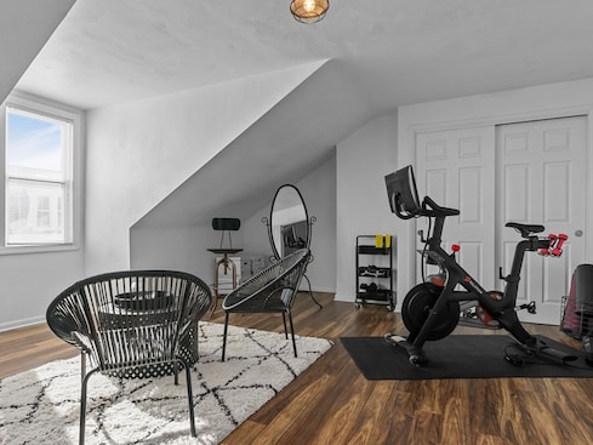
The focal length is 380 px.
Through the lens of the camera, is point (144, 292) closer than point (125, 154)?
Yes

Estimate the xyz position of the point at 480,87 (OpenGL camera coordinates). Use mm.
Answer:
(1847, 1353, -4066)

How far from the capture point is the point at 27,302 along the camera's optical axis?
3.70 m

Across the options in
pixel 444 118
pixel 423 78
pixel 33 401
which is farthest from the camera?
pixel 444 118

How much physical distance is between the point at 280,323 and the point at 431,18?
2868mm

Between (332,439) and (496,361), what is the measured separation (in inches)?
66.0

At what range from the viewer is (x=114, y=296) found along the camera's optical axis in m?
1.61

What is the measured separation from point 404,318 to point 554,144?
257cm

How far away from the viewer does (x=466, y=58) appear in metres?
3.34

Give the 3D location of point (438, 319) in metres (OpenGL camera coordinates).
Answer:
(1.02, -0.71, -2.85)

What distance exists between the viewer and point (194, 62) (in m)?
3.17

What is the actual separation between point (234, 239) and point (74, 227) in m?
2.36

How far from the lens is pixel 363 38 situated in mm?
2913

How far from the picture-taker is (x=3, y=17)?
1.81 metres

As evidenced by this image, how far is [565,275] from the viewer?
400 centimetres

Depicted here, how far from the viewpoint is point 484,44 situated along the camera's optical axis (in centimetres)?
308

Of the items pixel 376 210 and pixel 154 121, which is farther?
pixel 376 210

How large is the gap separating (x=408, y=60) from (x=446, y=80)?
703mm

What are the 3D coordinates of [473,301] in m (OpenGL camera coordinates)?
(1.34, -0.61, -3.02)

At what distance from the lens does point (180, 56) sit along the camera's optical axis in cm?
305

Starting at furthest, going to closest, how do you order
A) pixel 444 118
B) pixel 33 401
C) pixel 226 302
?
1. pixel 444 118
2. pixel 226 302
3. pixel 33 401

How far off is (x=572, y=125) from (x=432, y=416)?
135 inches

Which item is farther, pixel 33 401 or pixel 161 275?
pixel 33 401
